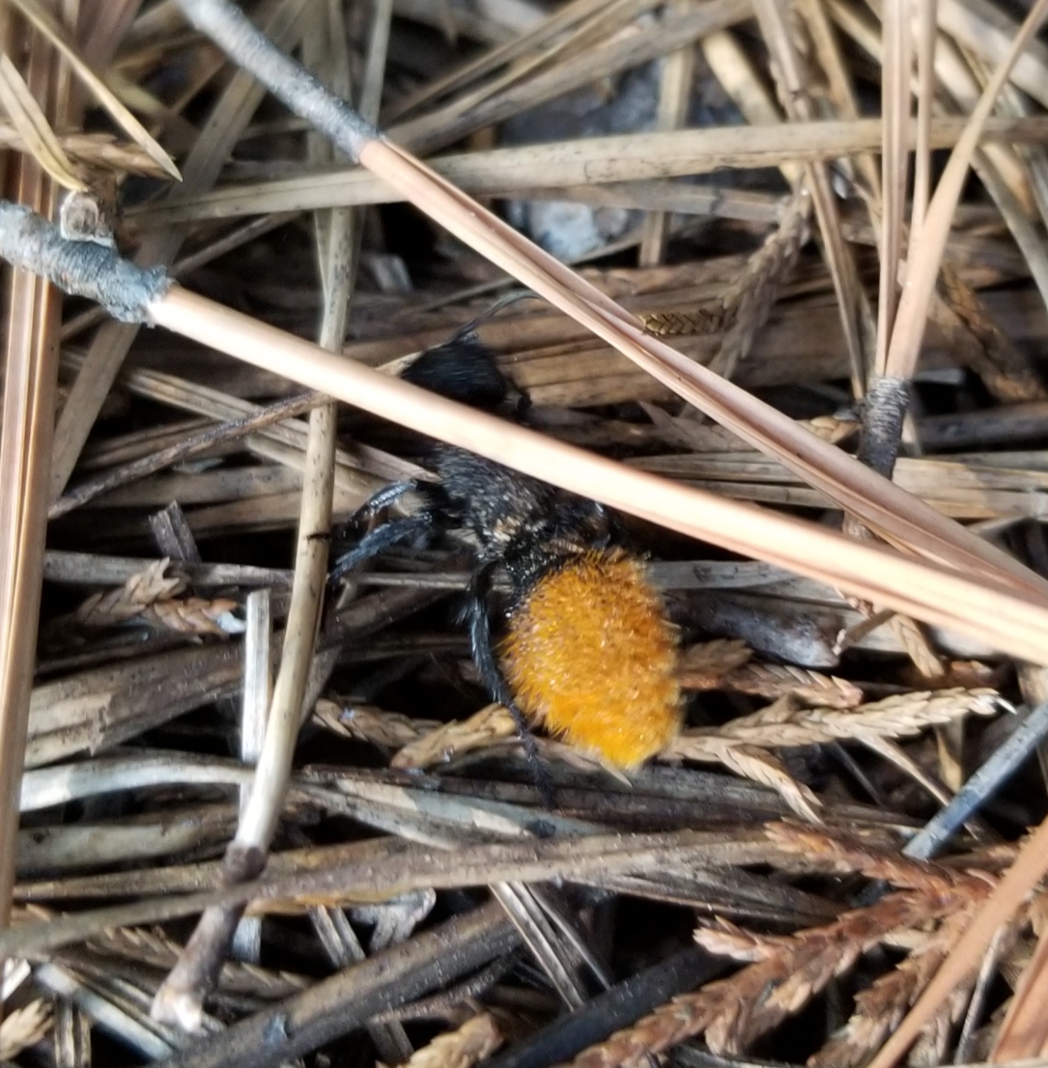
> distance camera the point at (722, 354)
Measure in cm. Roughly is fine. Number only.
5
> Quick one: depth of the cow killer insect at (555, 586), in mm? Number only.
46
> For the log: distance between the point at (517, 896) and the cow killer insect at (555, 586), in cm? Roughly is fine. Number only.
1
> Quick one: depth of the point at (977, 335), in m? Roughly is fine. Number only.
0.05
